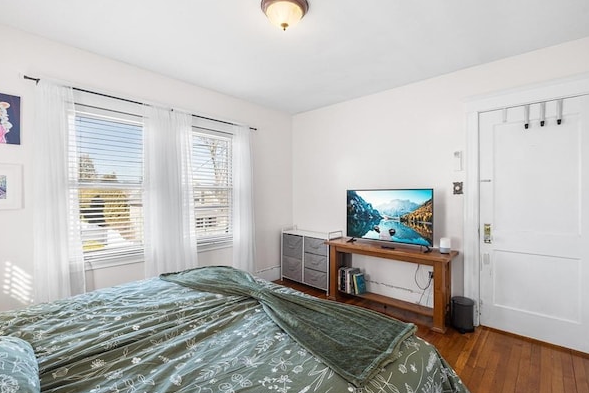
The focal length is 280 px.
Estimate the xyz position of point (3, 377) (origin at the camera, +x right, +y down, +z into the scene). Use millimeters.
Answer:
(-926, 576, 884)

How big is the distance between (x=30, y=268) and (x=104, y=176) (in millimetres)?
957

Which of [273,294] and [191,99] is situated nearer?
[273,294]

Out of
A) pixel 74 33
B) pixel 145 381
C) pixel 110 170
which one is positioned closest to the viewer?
pixel 145 381

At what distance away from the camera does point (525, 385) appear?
1916mm

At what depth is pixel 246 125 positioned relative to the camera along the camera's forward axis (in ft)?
12.5

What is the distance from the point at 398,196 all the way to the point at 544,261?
1397 mm

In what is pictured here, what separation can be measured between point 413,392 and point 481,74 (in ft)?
9.86

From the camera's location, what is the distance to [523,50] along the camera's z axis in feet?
8.20

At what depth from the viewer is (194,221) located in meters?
3.29

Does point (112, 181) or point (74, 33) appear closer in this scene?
point (74, 33)

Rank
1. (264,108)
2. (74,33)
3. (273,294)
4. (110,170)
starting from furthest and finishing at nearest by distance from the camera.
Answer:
(264,108) → (110,170) → (74,33) → (273,294)

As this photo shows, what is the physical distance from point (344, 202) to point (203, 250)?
1.99 m

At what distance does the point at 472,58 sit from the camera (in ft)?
8.72

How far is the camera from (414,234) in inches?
118

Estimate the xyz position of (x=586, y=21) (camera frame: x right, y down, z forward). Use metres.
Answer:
(2.23, -1.34, 2.08)

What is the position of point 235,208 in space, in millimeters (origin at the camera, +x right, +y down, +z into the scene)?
(-793, 162, 3717)

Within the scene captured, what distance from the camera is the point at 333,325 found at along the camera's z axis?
4.74 feet

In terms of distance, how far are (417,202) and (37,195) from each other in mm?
3540

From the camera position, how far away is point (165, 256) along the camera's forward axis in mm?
3000

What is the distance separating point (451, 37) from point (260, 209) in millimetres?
2990

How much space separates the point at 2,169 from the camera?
2200 mm
